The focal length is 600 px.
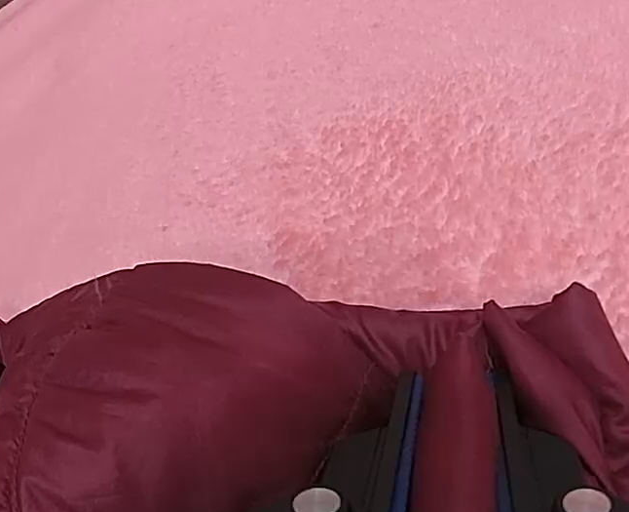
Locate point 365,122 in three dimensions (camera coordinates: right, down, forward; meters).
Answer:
(0.016, -0.044, 0.195)

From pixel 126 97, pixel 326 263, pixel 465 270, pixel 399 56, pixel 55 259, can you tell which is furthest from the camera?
pixel 126 97

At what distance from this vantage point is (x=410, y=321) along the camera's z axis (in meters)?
0.130

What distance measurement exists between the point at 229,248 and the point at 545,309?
102 millimetres

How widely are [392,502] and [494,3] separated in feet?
0.639

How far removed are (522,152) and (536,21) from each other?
69mm

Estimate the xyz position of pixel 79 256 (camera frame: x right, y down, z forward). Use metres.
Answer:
(-0.096, 0.001, 0.229)

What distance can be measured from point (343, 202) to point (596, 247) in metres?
0.075

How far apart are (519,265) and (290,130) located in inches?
4.23

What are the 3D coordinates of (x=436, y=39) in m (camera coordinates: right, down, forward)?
(0.043, -0.081, 0.210)

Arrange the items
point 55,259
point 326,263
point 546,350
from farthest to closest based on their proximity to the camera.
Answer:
point 55,259 → point 326,263 → point 546,350

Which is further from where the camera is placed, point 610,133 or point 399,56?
point 399,56

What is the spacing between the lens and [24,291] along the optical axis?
0.774ft

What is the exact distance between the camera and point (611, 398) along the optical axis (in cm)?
10.0

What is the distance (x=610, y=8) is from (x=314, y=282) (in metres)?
0.142

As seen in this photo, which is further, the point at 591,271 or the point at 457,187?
the point at 457,187

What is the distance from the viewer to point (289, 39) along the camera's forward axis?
0.255 meters

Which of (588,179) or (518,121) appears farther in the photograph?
(518,121)

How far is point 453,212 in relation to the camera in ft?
0.504

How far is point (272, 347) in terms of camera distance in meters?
0.126

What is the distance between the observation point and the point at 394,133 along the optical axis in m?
0.185

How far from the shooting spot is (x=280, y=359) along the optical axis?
4.93 inches

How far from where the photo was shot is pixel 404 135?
0.598 ft
